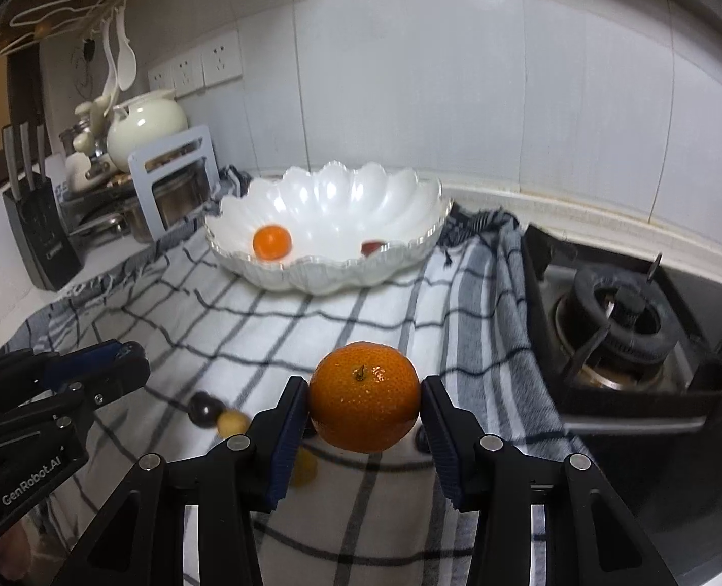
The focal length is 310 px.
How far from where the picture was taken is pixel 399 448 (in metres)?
0.184

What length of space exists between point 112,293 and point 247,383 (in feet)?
1.011

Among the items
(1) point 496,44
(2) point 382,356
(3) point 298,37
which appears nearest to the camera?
(2) point 382,356

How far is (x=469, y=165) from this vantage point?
1.382 feet

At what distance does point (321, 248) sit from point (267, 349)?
159mm

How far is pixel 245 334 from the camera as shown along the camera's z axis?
27.6 centimetres

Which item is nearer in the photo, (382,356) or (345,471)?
(382,356)

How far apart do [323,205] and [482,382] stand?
343 millimetres

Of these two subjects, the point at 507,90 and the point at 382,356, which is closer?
the point at 382,356

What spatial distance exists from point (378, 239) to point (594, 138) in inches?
14.36

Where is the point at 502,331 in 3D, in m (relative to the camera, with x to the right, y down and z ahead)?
(0.108, 0.029, 0.220)

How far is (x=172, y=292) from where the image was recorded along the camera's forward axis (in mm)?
340

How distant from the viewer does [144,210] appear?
38.2 cm

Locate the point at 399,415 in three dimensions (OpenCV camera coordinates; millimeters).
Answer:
(13, 43, 104)

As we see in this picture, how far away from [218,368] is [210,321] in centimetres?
6.8

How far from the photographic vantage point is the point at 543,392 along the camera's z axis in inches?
6.32

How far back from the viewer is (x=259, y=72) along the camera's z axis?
0.406 meters

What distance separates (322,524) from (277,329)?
0.177 meters

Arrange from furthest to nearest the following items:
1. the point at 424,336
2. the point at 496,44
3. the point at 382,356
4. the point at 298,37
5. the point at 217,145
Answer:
the point at 217,145 → the point at 298,37 → the point at 496,44 → the point at 424,336 → the point at 382,356

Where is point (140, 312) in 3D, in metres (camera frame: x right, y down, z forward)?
(-0.269, 0.022, 0.314)

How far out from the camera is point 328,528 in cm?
14.3

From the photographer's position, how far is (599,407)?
0.493 feet

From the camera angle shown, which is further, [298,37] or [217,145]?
[217,145]
